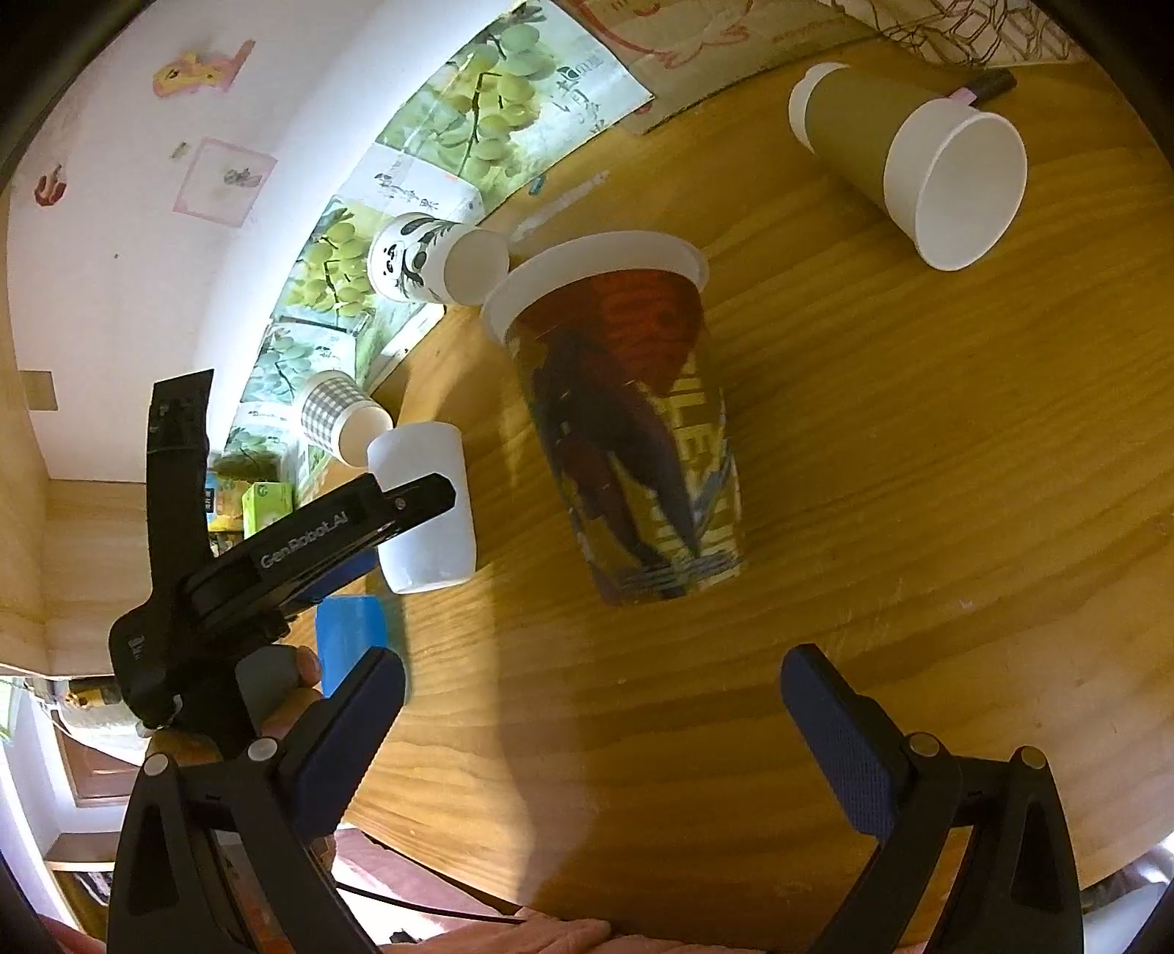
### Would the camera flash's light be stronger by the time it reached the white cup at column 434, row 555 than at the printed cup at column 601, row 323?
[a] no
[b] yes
[a]

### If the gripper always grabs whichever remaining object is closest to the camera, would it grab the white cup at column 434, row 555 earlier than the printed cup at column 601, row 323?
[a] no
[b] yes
[a]

